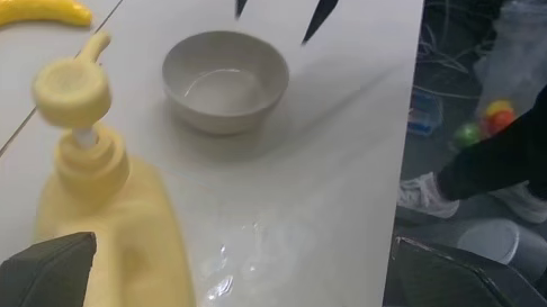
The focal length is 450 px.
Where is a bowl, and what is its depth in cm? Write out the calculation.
Position in the image: (224, 78)
Opposite edges: (163, 83), (287, 83)
Size in pixels = 287 - 163 = 124 px
True size: about 11.7 cm
Distance = focal length * true size / size in pixels = 450 * 11.7 / 124 = 42.5 cm
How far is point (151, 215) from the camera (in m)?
0.19
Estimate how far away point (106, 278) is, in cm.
15.6
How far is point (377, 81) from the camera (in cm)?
47.3
